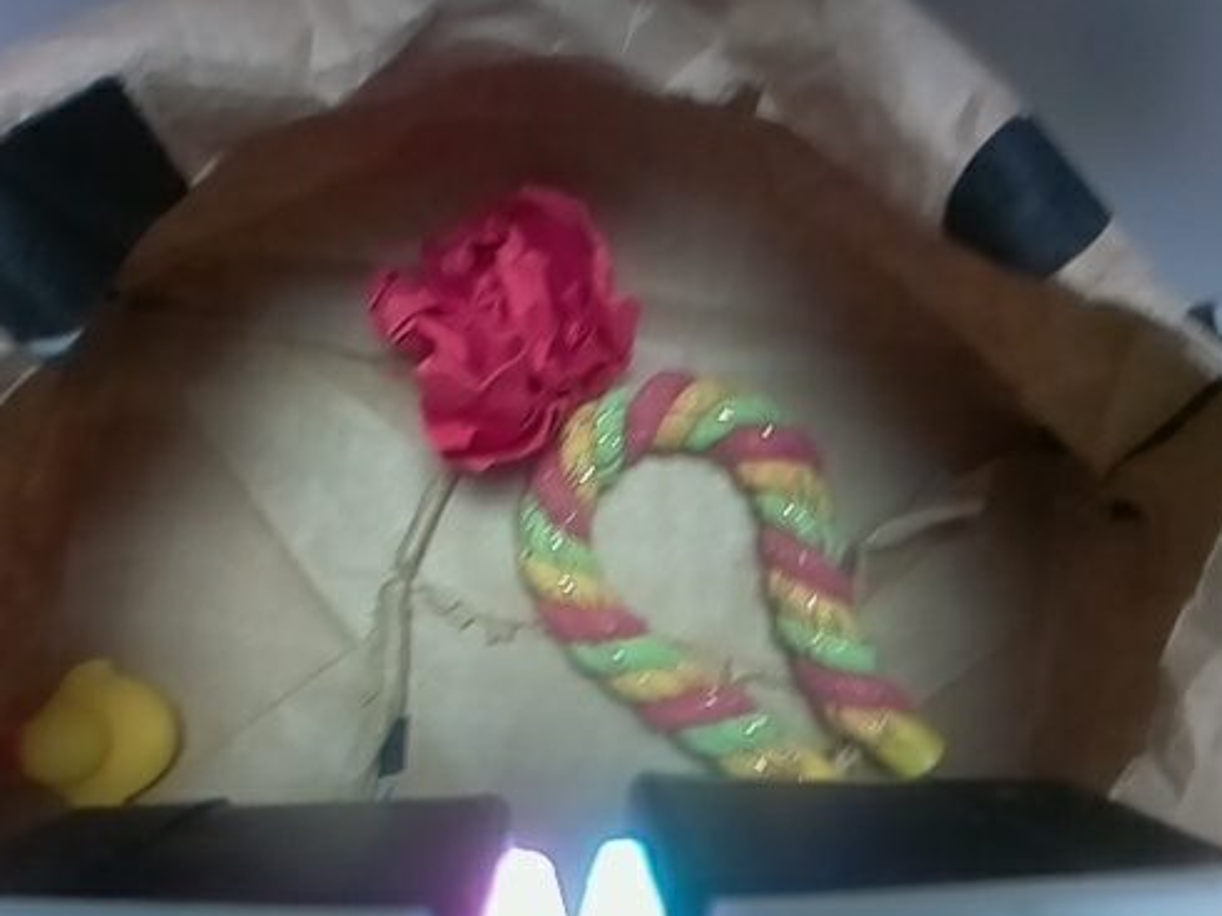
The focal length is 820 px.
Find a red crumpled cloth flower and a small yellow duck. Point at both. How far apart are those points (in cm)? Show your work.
Red crumpled cloth flower: pixel (511, 329), depth ≈ 16.3 cm
Small yellow duck: pixel (100, 730), depth ≈ 18.1 cm
Offset across the image ≈ 12.5 cm
Depth offset = 18.1 - 16.3 = 1.8 cm
Distance = √(offset across the image² + depth offset²) = √(12.5² + 1.8²) = 12.6 cm
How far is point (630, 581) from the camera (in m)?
0.20
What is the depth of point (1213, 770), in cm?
11.0
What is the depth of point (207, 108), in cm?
12.0
